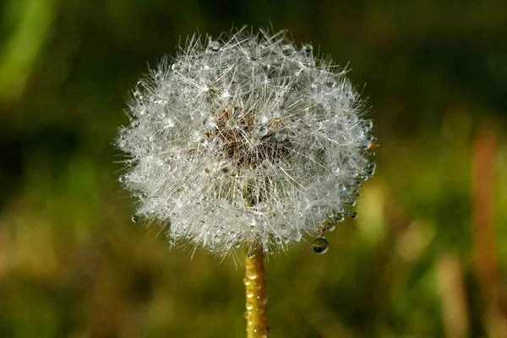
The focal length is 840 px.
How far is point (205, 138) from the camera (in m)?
0.14
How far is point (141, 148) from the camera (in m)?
0.14
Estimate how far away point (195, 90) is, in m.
0.14
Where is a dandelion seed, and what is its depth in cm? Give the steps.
Pixel: (246, 144)
Edges: (119, 146), (373, 139)
Apparent size = sqrt((373 - 119)^2 + (146 - 139)^2) = 254 px
Physical size ≈ 4.2 cm
Depth = focal length * physical size / apparent size = 840 * 4.2 / 254 = 13.9 cm
